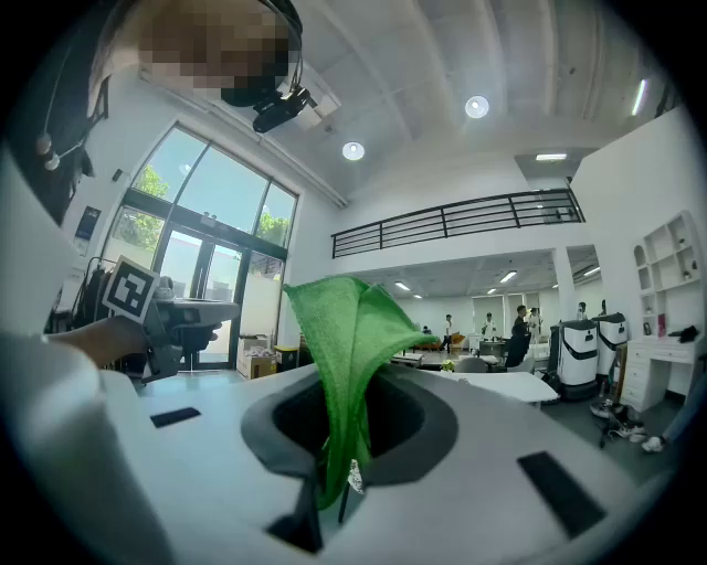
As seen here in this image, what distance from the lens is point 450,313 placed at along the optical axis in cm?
650.6

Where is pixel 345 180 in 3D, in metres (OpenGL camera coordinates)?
(-0.246, 3.286, -4.995)

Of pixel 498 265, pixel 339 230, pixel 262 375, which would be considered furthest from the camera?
pixel 339 230

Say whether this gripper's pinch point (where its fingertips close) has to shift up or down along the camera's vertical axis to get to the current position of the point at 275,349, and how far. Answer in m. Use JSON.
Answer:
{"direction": "down", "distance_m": 1.319}

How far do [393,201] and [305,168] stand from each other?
2.38m

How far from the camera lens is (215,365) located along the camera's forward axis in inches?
89.32

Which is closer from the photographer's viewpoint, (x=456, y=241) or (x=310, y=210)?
(x=456, y=241)

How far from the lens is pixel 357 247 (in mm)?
4333

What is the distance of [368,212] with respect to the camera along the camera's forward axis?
14.495 feet

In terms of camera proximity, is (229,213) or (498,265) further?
(498,265)

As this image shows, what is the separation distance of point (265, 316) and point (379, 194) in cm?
422.6

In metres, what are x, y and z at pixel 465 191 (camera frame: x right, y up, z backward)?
(2.534, 1.989, -3.049)

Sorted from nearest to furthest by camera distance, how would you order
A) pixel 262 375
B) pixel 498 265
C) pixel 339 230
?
pixel 262 375, pixel 498 265, pixel 339 230

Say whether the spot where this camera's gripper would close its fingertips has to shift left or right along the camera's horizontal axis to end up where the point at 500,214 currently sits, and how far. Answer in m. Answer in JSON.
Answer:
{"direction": "right", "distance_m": 2.993}

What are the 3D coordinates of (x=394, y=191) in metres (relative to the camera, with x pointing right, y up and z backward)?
(1.127, 2.366, -4.058)

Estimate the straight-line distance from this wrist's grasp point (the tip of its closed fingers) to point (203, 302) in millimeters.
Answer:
225

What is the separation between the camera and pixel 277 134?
3.12 meters

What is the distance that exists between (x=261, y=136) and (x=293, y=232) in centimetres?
231.4

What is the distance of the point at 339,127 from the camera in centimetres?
335.5

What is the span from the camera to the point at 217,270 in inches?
99.50

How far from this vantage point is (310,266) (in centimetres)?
409.2

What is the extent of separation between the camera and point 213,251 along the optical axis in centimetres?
247.7

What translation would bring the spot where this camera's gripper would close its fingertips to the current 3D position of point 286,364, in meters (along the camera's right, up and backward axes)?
(-1.264, -1.584, -2.767)

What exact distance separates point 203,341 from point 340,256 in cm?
426.2

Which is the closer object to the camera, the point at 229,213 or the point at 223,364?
the point at 223,364

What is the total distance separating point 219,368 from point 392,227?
469.4 cm

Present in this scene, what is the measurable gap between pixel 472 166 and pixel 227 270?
5803mm
